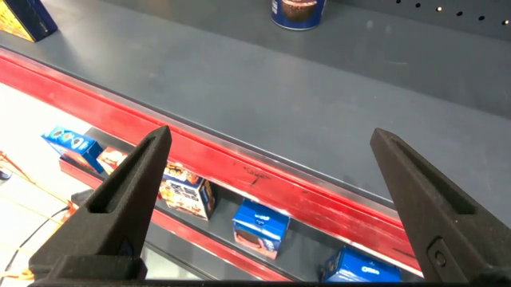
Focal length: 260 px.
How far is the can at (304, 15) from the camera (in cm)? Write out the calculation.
Real span ~ 7.1 cm
Edge pixels: (272, 15), (322, 15)
Span in pixels = 322 - 272 = 50 px
Depth = focal length * real span / span in pixels = 260 * 7.1 / 50 = 36.9 cm
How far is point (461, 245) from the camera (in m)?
0.07
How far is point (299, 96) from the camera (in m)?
0.29
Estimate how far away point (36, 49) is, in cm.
31.6
